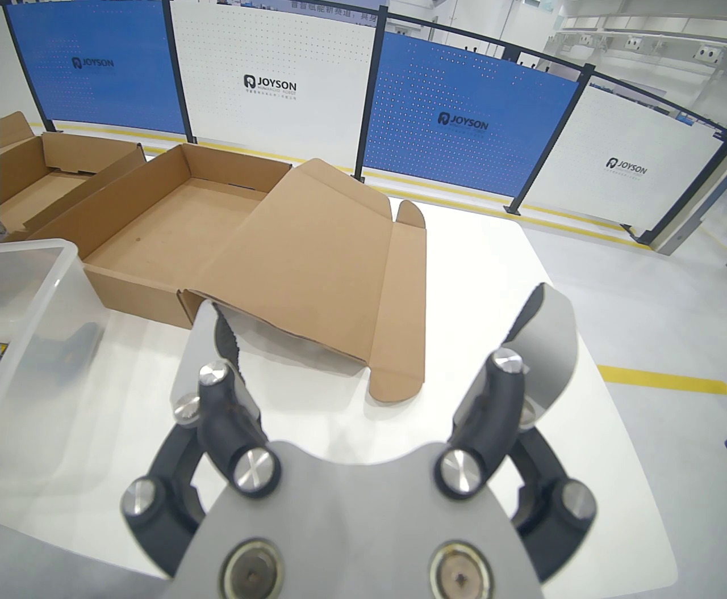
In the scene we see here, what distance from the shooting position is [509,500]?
237 mm

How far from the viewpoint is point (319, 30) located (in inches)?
68.70

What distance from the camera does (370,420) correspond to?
0.271 metres

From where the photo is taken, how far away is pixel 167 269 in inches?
14.08

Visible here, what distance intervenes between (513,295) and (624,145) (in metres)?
2.627

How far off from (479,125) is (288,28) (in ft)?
5.014

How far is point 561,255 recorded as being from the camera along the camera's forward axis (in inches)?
78.98

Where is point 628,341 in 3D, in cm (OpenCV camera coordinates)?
(154.4, 31.1, 148.9)

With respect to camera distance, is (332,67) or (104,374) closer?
(104,374)

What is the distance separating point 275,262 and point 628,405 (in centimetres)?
173.0

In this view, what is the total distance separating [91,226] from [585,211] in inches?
127.26

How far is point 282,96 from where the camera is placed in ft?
6.731

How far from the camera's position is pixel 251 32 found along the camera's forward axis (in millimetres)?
1772

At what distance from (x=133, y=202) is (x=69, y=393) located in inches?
11.83

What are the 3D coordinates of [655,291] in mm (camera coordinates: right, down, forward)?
(2205, 24, 1900)

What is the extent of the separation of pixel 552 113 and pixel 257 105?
7.421 ft

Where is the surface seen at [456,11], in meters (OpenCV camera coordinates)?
(0.799, -2.323, 2.125)

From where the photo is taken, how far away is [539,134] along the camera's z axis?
2.025 metres

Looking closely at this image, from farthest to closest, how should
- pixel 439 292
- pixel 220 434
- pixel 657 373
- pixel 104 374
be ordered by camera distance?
pixel 657 373, pixel 439 292, pixel 104 374, pixel 220 434

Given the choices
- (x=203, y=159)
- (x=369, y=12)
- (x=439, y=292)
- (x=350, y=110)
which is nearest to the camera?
(x=439, y=292)

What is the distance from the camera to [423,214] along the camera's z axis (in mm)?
558

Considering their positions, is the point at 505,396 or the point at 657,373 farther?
the point at 657,373

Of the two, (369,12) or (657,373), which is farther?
(369,12)
